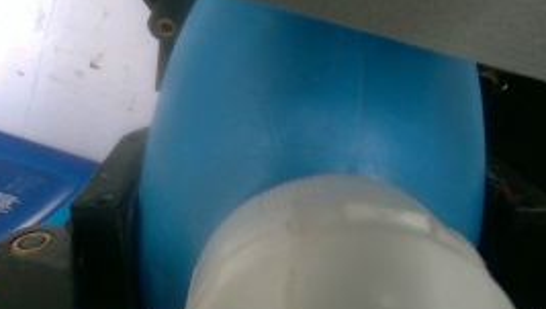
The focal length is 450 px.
sensor-to-milky white cap at <348, 289> distance: 2 inches
farther from camera (the spot at pixel <273, 105> vs the spot at pixel <50, 66>): the spot at pixel <50, 66>
front-most of the spot at pixel <113, 181>, the spot at pixel <9, 193>: the spot at pixel <113, 181>
the spot at pixel <9, 219> depth (from camera): 10 inches
proximity winner the spot at pixel <105, 41> vs the spot at pixel <246, 191>: the spot at pixel <246, 191>
dist the milky white cap at <348, 289> to the spot at pixel <9, 193>: 11 inches
3D distance between the spot at pixel <246, 191> and the spot at pixel <105, 41>: 12 inches
